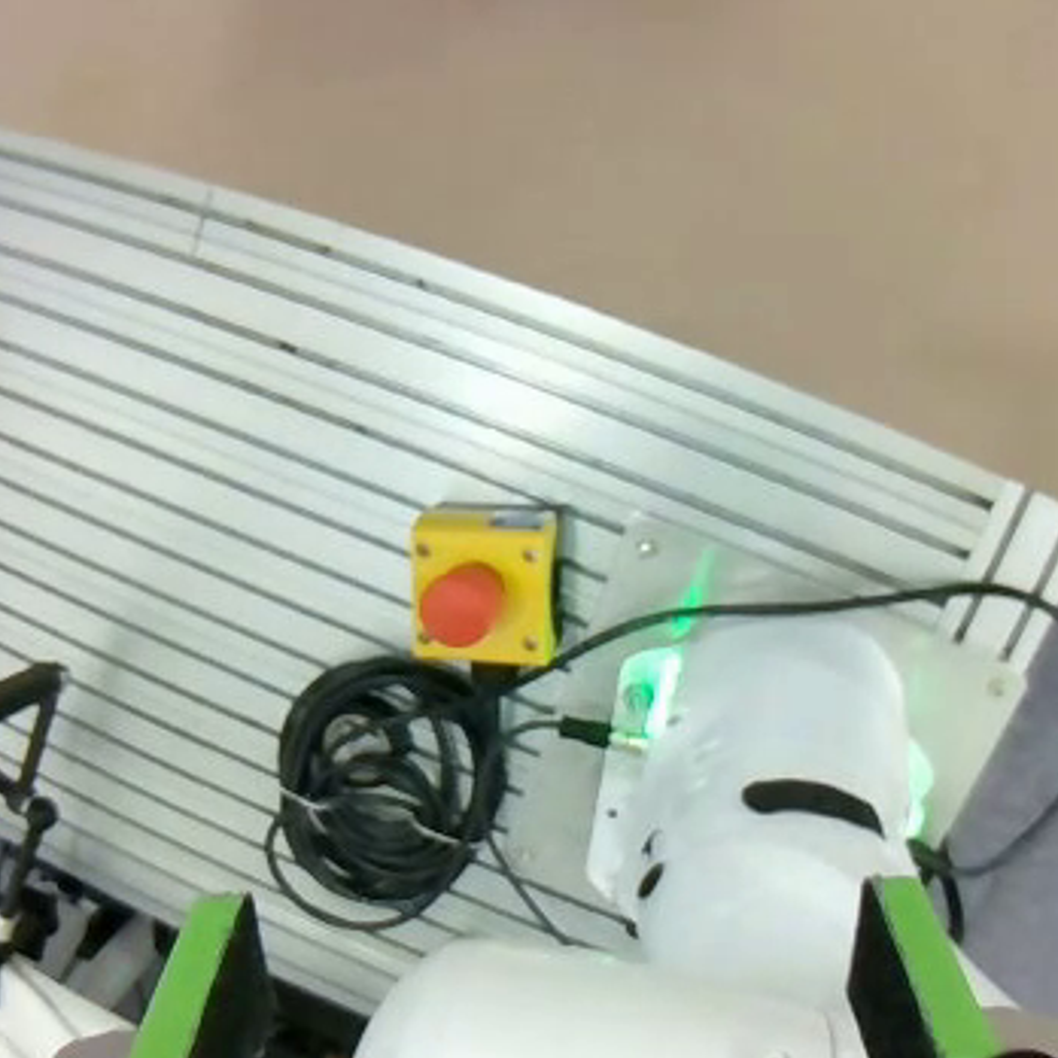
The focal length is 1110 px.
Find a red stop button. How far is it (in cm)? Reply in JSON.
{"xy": [460, 606], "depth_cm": 53.5}
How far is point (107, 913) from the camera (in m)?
0.781
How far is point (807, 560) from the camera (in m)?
0.590
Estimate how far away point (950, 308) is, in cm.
41.1
